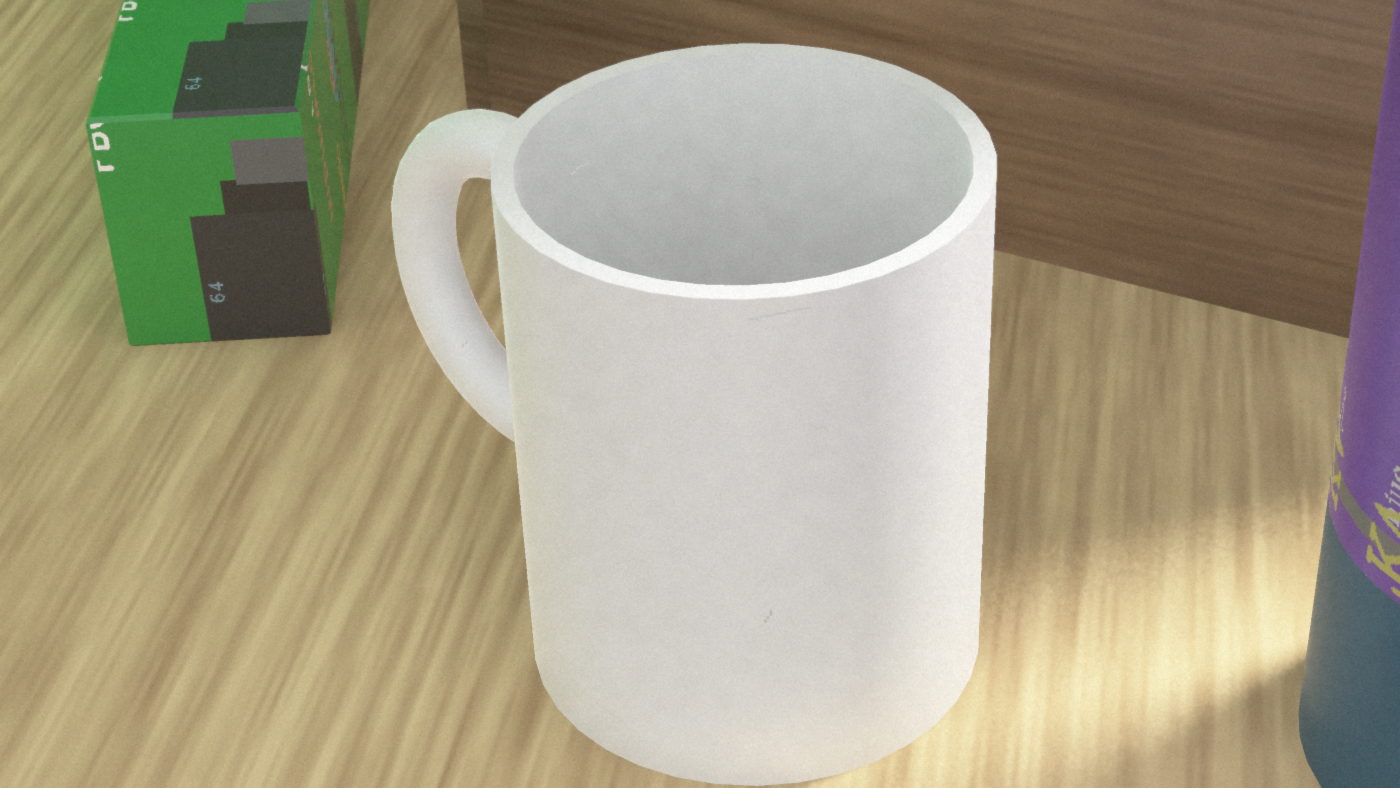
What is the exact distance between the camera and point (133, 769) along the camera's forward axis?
0.362 meters

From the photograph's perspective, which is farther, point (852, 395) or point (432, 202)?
point (432, 202)

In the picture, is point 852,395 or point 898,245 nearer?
point 852,395

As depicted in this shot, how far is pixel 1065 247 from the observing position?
460 mm

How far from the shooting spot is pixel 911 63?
45.5 centimetres

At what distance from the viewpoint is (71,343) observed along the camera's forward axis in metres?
0.453

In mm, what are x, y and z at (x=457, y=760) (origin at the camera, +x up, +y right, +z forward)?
(-52, -35, 362)

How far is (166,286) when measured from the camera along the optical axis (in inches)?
17.47

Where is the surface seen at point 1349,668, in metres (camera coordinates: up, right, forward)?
(-0.036, 0.086, 0.336)

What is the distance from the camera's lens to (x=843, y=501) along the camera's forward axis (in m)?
0.329

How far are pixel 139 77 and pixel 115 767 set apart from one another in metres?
0.131

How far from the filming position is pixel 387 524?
1.335 feet

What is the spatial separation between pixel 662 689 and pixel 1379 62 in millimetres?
161

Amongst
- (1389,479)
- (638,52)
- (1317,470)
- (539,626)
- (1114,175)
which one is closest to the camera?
(1389,479)

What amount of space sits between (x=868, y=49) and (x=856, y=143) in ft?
0.323

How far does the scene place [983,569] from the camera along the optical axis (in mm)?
393

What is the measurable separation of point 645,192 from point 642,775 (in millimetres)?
84
